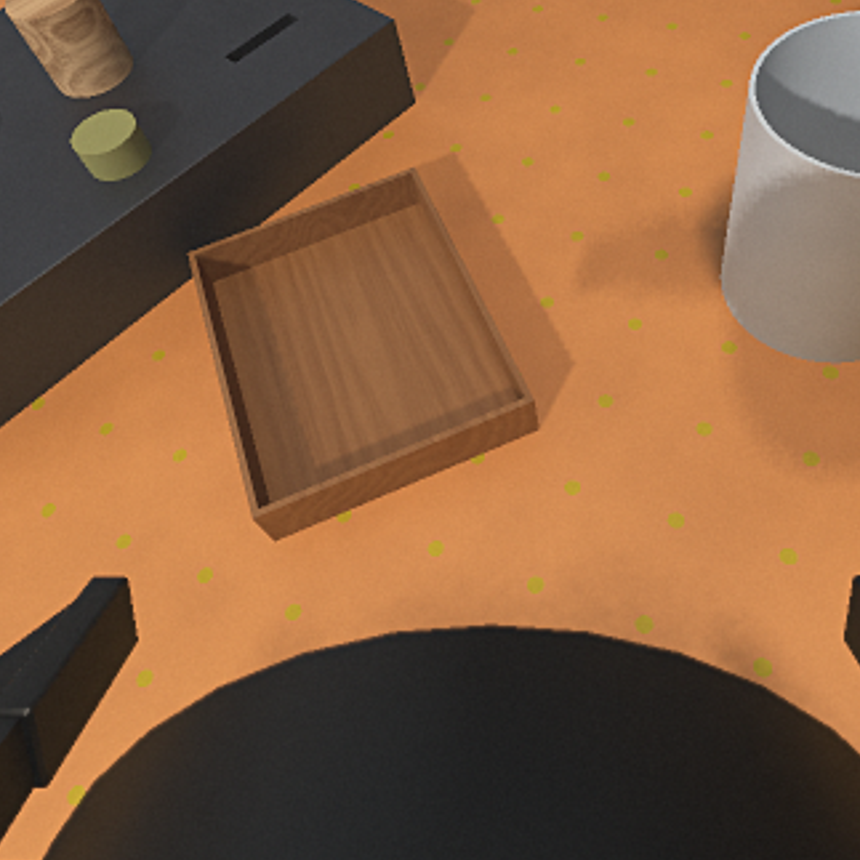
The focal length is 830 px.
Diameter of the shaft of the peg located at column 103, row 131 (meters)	0.022 metres
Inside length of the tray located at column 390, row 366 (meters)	0.103 metres
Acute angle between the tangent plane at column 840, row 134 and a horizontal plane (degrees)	90°
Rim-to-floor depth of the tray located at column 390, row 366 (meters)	0.015 metres
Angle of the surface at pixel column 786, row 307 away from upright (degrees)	0°
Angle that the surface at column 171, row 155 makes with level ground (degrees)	0°
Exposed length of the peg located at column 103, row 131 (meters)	0.012 metres
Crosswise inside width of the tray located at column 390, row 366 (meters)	0.080 metres
